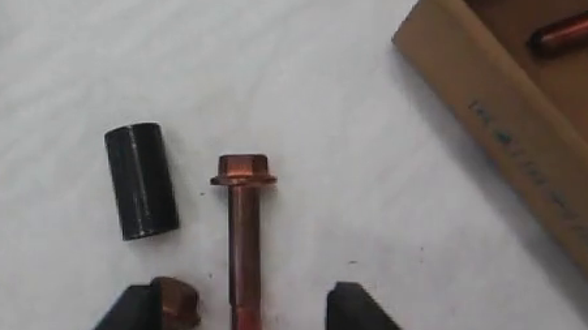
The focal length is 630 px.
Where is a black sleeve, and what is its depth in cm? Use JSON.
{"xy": [140, 180], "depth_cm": 19.1}
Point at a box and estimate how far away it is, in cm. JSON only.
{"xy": [510, 135], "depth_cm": 17.1}
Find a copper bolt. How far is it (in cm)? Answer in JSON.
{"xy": [241, 271], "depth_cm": 19.3}
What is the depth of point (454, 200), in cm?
20.3
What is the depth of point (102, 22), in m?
0.212
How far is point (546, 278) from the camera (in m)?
0.200
